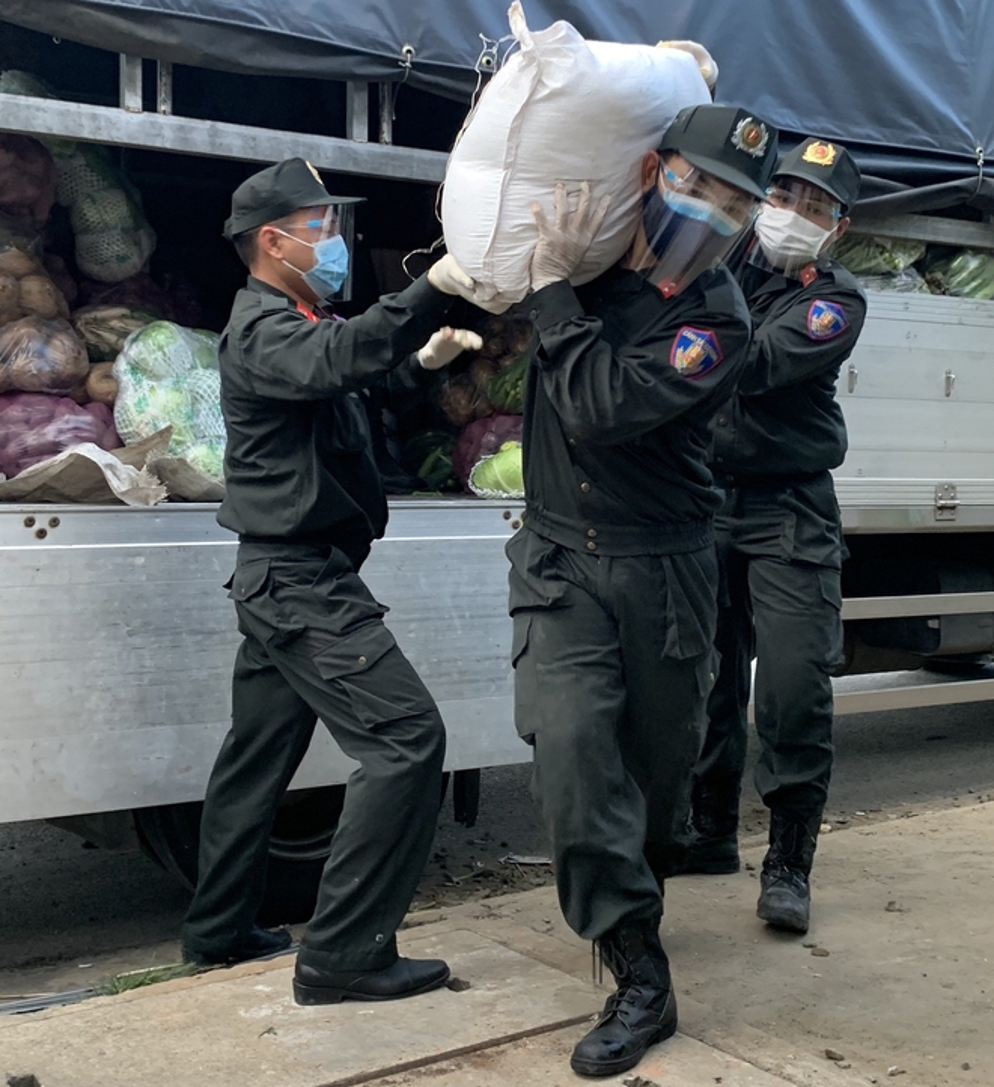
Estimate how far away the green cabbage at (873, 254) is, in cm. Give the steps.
Edges: (834, 244), (923, 256)
Actual span ≈ 33.7 cm
Span in pixels = √((923 - 834)² + (256 - 244)²) = 90 px
Focal length ≈ 1400 px
Distance = focal length × actual span / span in pixels = 1400 × 33.7 / 90 = 524.2 cm
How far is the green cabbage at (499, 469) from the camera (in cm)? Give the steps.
Edges: (506, 441), (506, 499)
Actual span ≈ 18.0 cm
Span in pixels = 499 - 441 = 58 px
Distance = focal length × actual span / span in pixels = 1400 × 18.0 / 58 = 434.5 cm
